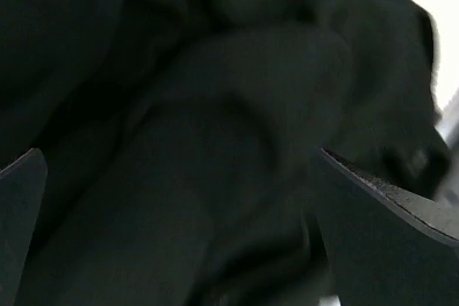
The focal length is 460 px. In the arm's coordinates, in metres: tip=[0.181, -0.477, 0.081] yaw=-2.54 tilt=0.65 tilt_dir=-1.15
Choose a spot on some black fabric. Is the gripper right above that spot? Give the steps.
Black fabric: pixel (122, 0)
Where the gripper would land: (168, 136)
Error right in the picture ~ -0.015 m
Error up in the picture ~ 0.050 m
Picture right, in the arm's axes = (cos(yaw), sin(yaw)) = (cos(-2.54), sin(-2.54)) = (-0.824, -0.566)
Picture up, in the arm's axes = (-sin(yaw), cos(yaw)) = (0.566, -0.824)
Move = error right * picture right + error up * picture up = -0.015 * (-0.824, -0.566) + 0.050 * (0.566, -0.824) = (0.041, -0.033) m
Target = tip + move = (0.181, -0.477) + (0.041, -0.033) = (0.222, -0.510) m
Distance to move = sqrt(0.041**2 + (-0.033)**2) = 0.053 m
Lined up (within 0.02 m)? 0.053 >= 0.02, so no
